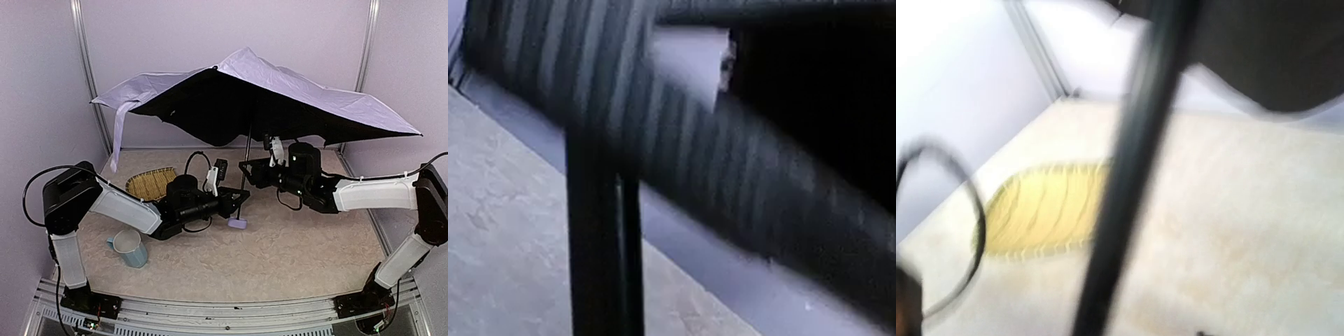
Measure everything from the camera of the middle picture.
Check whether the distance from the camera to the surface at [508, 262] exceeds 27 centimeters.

Yes

